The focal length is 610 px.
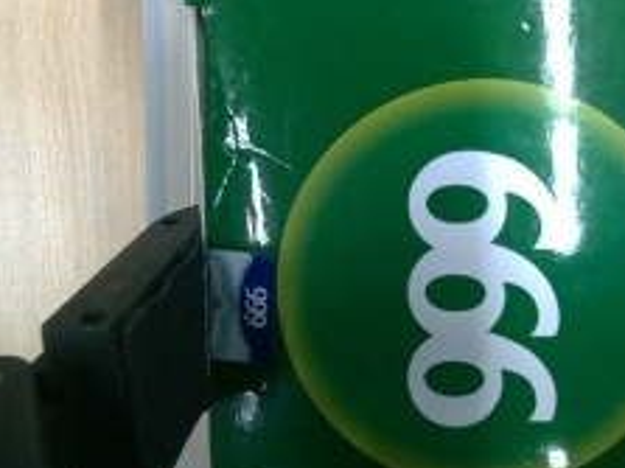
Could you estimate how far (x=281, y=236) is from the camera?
3.21 inches

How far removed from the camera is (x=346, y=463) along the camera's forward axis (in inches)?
3.39

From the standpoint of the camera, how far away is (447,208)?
0.248 feet

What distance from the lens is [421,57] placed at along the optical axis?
0.240 ft

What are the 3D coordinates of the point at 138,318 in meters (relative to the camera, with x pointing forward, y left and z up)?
(0.071, 0.019, -0.009)

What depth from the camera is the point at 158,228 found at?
0.295ft

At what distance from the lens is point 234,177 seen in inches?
3.22

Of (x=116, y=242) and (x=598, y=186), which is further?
(x=116, y=242)

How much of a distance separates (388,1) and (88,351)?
5.2cm

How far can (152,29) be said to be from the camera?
0.20m

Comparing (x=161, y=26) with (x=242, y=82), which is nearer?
(x=242, y=82)

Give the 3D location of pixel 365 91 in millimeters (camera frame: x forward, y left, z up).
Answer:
(75, -7, 18)

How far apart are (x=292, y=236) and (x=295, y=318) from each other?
1.1 centimetres

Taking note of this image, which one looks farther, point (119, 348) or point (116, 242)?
point (116, 242)

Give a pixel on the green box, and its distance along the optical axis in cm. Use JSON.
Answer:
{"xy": [477, 239], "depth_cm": 7.6}

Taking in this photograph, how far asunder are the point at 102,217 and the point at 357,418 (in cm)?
14.9

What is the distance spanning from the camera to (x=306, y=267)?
8.1 centimetres

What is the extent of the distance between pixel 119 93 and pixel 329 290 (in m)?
0.15
